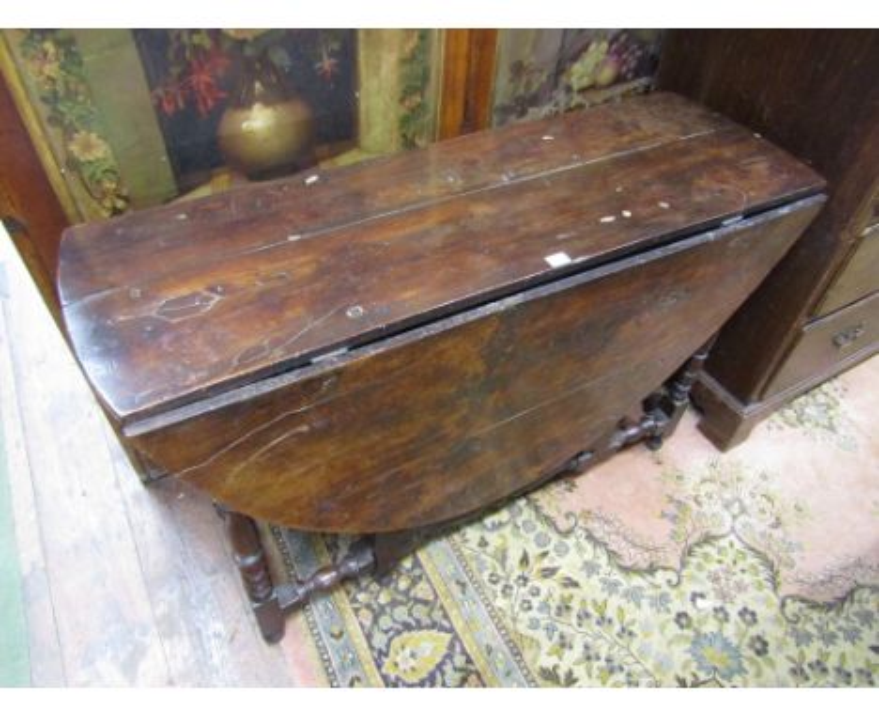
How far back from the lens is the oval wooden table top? 147 cm
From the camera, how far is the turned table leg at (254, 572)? 165 cm
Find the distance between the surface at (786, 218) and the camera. 166 cm
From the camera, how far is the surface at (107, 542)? 198 cm
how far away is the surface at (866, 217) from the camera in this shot 177 cm
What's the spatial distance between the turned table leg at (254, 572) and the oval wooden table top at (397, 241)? 72 cm
